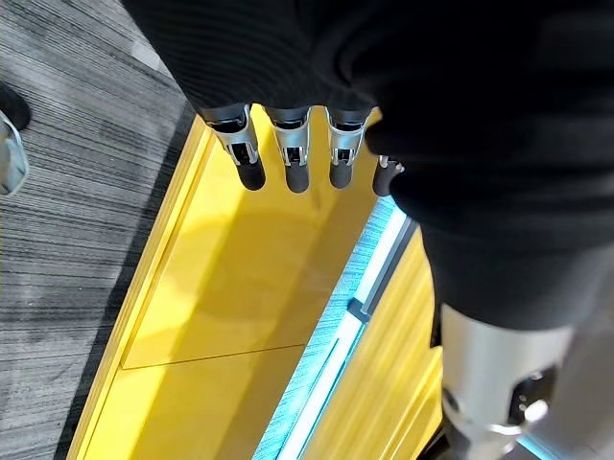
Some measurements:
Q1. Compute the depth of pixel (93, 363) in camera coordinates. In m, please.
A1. I'd estimate 0.563 m.

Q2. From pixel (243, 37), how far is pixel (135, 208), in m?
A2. Just about 0.548 m.

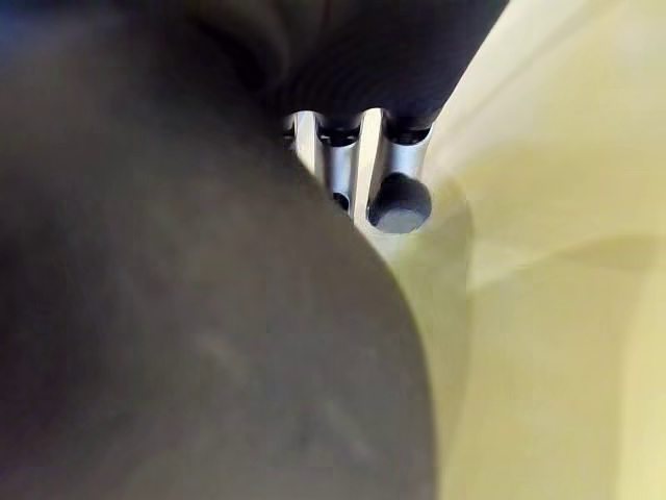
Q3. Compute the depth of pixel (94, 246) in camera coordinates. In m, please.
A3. I'd estimate 0.044 m.

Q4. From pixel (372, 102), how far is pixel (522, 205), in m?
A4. Just about 0.126 m.

